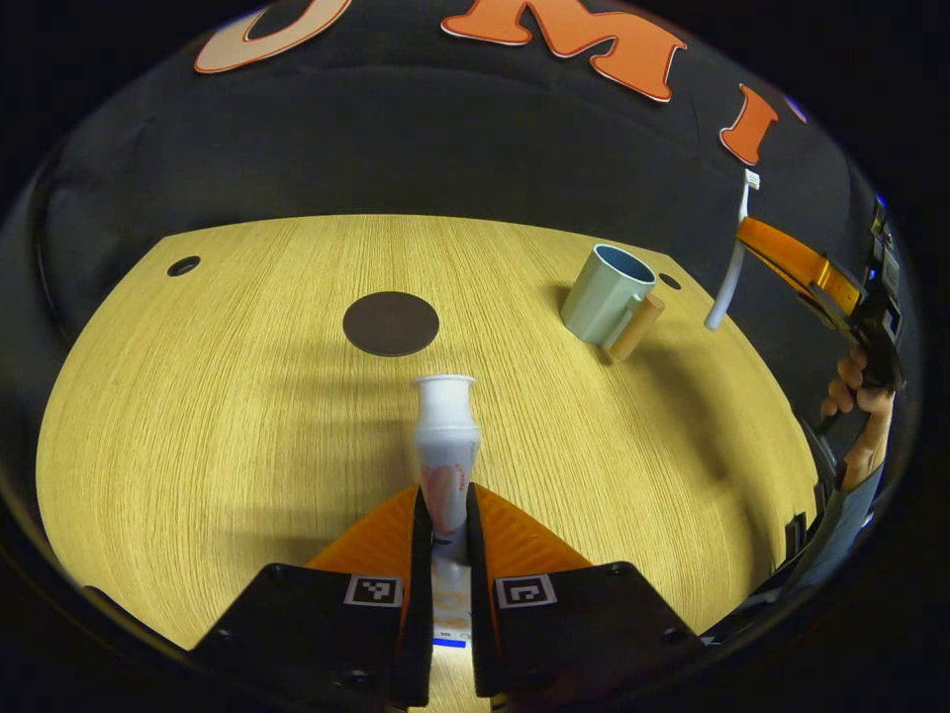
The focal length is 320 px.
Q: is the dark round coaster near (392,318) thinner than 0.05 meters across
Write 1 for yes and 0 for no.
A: 0
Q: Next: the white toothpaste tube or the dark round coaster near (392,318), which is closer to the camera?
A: The white toothpaste tube
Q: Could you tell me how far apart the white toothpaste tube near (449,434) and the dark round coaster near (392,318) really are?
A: 0.218 meters
